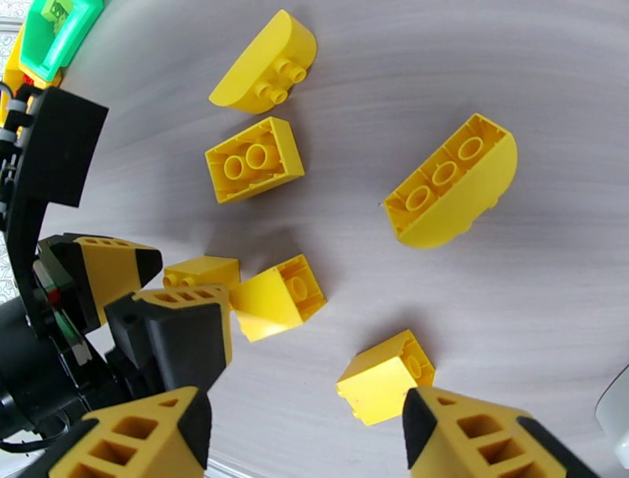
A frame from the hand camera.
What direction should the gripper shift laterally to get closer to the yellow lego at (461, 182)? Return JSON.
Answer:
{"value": "right"}
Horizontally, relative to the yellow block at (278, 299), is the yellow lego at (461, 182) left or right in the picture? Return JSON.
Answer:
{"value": "right"}
